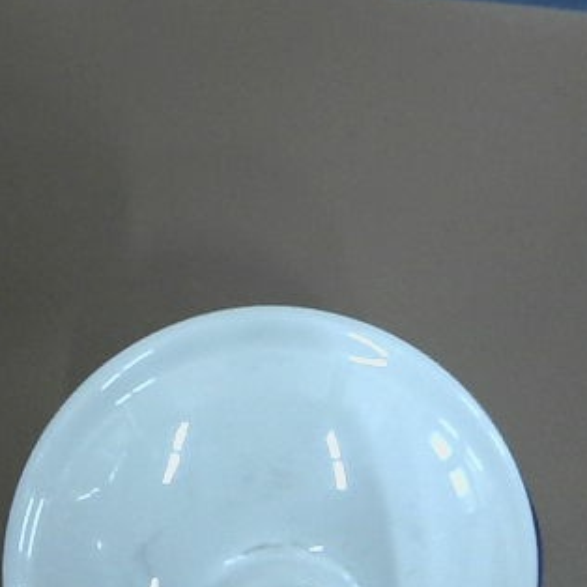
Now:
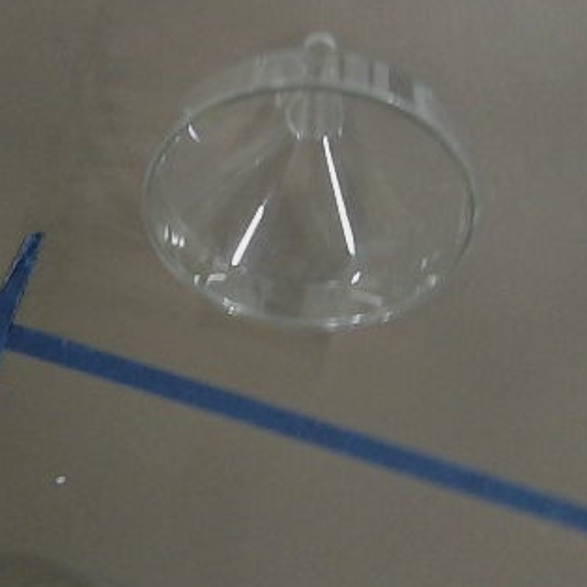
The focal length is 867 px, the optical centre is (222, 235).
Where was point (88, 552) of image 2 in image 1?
[20, 96]
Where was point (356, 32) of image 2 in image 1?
out of view
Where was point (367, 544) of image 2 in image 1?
[262, 47]
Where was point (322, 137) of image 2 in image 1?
out of view
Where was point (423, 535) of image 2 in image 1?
[312, 30]
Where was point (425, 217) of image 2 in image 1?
out of view
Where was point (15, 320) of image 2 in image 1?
out of view
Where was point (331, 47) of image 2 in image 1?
out of view
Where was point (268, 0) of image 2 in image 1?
out of view
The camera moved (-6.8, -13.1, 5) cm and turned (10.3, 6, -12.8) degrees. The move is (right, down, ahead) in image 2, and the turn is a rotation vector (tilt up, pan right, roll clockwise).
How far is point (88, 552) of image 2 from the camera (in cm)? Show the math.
Same point in image 1: (20, 96)
Lens distortion: small
Without the rotation = (20, 96) rotated by (-10.3, -6, 12.8) degrees = (-54, 198)
Parallax in y = 198 - 552 = -354 px
Pixels from centre = 198 - 235 = -37 px
Depth = (focal length * move down - pixels from centre * move ahead) / parallax = (867 * (-13.1) - (-37) * 5) / (-354) = (-11357.7 - (-185)) / (-354) = -11172.7 / (-354) = 31.6 cm
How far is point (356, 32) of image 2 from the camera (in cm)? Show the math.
Same point in image 1: out of view, so can't triangulate
Estimated depth: about 37.1 cm
